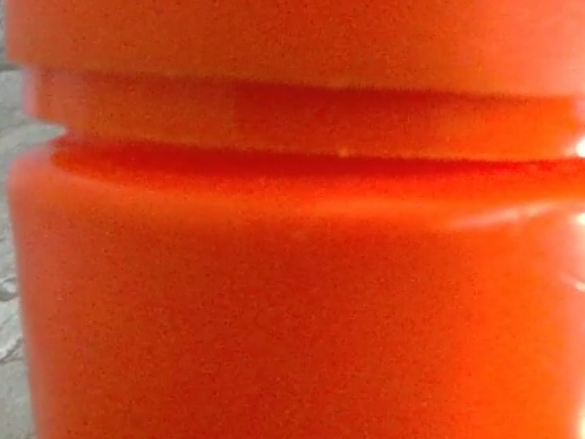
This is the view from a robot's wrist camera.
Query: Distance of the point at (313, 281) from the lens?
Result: 4.3 centimeters
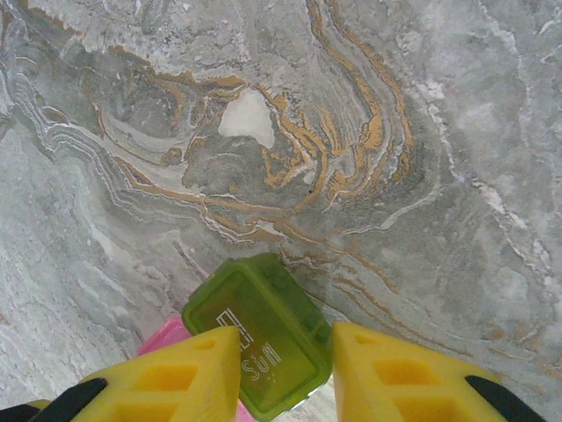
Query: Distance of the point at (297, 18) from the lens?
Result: 10.7 centimeters
